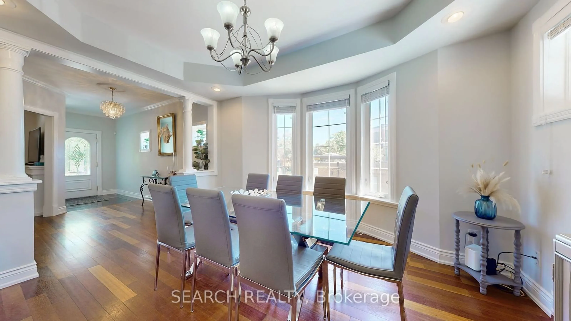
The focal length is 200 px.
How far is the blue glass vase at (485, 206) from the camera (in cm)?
185.3
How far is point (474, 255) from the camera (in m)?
1.915
